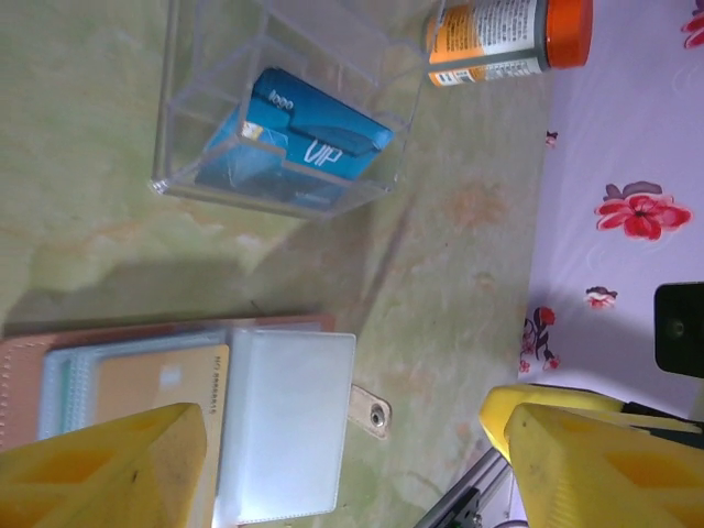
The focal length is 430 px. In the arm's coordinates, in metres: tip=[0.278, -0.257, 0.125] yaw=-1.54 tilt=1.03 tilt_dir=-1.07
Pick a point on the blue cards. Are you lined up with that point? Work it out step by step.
Blue cards: pixel (297, 136)
Going straight down, the gripper lands at: (113, 325)
Gap right in the picture ≈ 0.064 m
Gap up in the picture ≈ 0.073 m
Picture right, in the arm's axes = (cos(yaw), sin(yaw)) = (cos(-1.54), sin(-1.54)) = (0.031, -1.000)
Picture up, in the arm's axes = (-sin(yaw), cos(yaw)) = (1.000, 0.031)
Move = gap right * picture right + gap up * picture up = 0.064 * (0.031, -1.000) + 0.073 * (1.000, 0.031) = (0.075, -0.062) m
New position = tip + move = (0.278, -0.257) + (0.075, -0.062) = (0.353, -0.319) m
Length of the move = sqrt(0.075^2 + (-0.062)^2) = 0.097 m
Lined up (within 0.02 m)? 0.097 >= 0.02, so no
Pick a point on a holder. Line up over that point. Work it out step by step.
Holder: pixel (20, 385)
Going straight down, the gripper lands at: (113, 325)
Gap right in the picture ≈ -0.029 m
Gap up in the picture ≈ -0.013 m
Picture right, in the arm's axes = (cos(yaw), sin(yaw)) = (cos(-1.54), sin(-1.54)) = (0.031, -1.000)
Picture up, in the arm's axes = (-sin(yaw), cos(yaw)) = (1.000, 0.031)
Move = gap right * picture right + gap up * picture up = -0.029 * (0.031, -1.000) + (-0.013) * (1.000, 0.031) = (-0.014, 0.029) m
New position = tip + move = (0.278, -0.257) + (-0.014, 0.029) = (0.264, -0.228) m
Length of the move = sqrt((-0.014)^2 + 0.029^2) = 0.032 m
Lined up already (within 0.02 m)? 0.032 >= 0.02, so no
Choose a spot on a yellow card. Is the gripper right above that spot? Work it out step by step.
Yellow card: pixel (153, 381)
Going straight down, the gripper lands at: (113, 325)
Gap right in the picture ≈ 0.008 m
Gap up in the picture ≈ -0.021 m
Picture right, in the arm's axes = (cos(yaw), sin(yaw)) = (cos(-1.54), sin(-1.54)) = (0.031, -1.000)
Picture up, in the arm's axes = (-sin(yaw), cos(yaw)) = (1.000, 0.031)
Move = gap right * picture right + gap up * picture up = 0.008 * (0.031, -1.000) + (-0.021) * (1.000, 0.031) = (-0.021, -0.009) m
New position = tip + move = (0.278, -0.257) + (-0.021, -0.009) = (0.257, -0.266) m
Length of the move = sqrt((-0.021)^2 + (-0.009)^2) = 0.023 m
Lined up (within 0.02 m)? 0.023 >= 0.02, so no
